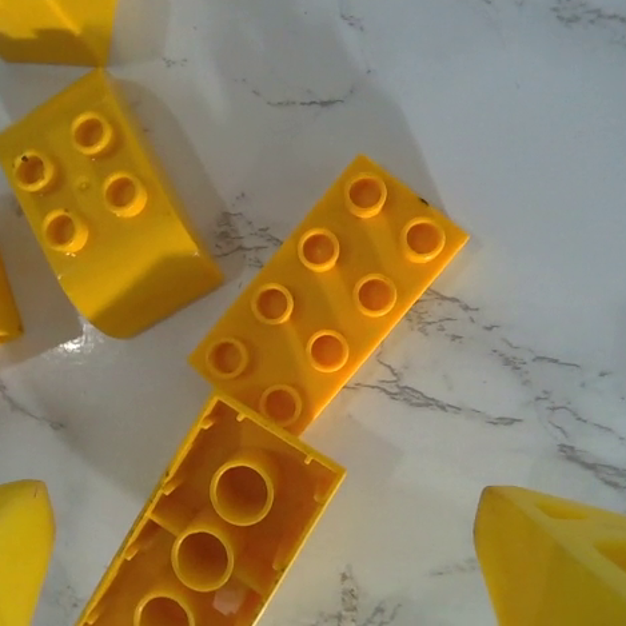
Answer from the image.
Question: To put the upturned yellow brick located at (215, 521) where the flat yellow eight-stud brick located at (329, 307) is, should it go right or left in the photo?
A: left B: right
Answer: B

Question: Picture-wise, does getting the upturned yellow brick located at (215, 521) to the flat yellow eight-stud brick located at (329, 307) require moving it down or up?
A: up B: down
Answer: A

